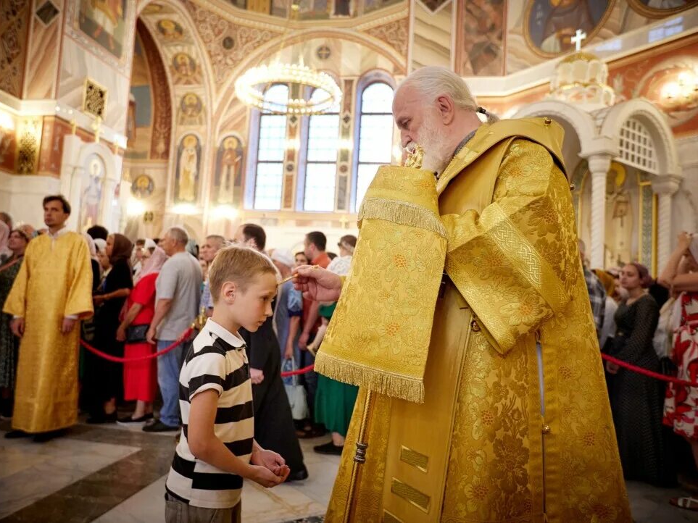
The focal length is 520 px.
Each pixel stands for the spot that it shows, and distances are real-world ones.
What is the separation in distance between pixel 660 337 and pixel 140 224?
54.6 feet

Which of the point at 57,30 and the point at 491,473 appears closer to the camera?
the point at 491,473

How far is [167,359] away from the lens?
4.60 meters

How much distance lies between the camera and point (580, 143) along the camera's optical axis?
907 cm

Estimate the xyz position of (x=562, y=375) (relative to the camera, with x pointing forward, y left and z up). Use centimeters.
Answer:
(151, -62, -33)

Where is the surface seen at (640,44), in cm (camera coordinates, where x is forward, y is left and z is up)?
(997, -563, 419)

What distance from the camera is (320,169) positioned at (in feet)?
57.1

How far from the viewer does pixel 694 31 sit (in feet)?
29.2

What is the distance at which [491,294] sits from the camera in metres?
1.42

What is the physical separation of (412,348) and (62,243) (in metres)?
3.64

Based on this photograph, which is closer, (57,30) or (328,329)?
(328,329)

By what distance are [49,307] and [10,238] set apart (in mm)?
1370

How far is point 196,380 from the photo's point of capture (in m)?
1.49

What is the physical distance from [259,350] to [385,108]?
1496 centimetres

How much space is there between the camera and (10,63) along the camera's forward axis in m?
10.6

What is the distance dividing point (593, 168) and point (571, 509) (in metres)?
7.76

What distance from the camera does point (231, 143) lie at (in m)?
17.5

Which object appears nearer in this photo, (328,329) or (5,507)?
(328,329)

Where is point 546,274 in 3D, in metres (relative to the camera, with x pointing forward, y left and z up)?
(1.42, -0.54, -0.03)

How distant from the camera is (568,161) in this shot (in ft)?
32.7

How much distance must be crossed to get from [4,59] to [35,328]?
9.21 m

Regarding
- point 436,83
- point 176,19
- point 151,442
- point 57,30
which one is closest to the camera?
point 436,83

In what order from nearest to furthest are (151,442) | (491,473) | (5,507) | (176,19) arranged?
1. (491,473)
2. (5,507)
3. (151,442)
4. (176,19)
